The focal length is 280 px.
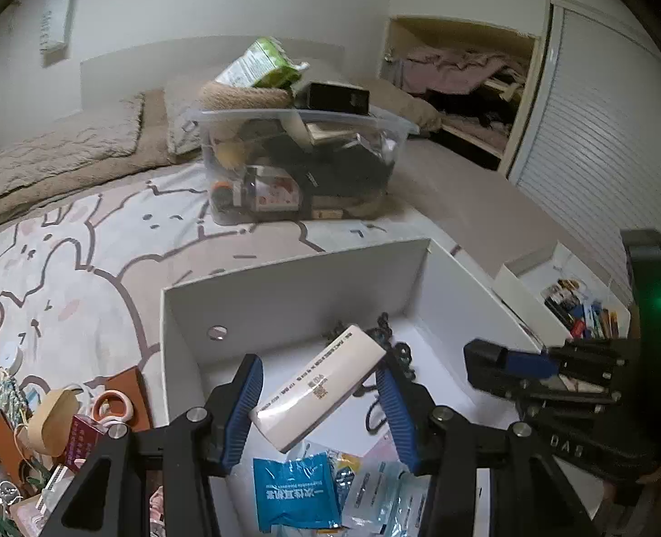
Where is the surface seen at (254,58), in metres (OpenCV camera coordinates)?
(-0.116, -0.343, 0.343)

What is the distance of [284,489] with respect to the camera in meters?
0.164

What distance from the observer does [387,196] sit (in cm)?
59.6

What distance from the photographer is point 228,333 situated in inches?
9.68

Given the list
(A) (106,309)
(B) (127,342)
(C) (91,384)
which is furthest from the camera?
(A) (106,309)

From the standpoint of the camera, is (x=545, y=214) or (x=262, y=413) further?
(x=545, y=214)

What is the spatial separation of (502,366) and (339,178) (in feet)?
1.288

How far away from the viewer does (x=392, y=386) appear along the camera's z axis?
0.095m

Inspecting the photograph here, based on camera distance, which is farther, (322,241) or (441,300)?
(322,241)

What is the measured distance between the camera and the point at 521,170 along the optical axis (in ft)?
2.589

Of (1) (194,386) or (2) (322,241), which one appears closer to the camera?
(1) (194,386)

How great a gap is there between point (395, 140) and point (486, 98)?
0.897 m

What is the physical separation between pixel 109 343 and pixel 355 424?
300 millimetres

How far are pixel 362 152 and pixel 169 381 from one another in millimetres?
433

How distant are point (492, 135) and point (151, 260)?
1.227m

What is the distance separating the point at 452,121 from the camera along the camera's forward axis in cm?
101.9

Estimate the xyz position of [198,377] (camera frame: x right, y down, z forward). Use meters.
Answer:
(-0.127, 0.104, 0.232)

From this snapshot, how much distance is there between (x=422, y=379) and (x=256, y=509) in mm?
215

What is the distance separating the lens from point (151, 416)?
0.662 feet

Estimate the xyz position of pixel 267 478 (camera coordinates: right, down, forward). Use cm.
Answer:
(-4.9, 16.6, 17.1)

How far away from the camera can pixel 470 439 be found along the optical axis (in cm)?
6.1

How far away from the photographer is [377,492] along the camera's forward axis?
16.8cm

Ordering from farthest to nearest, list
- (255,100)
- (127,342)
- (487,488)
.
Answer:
(255,100) > (127,342) > (487,488)
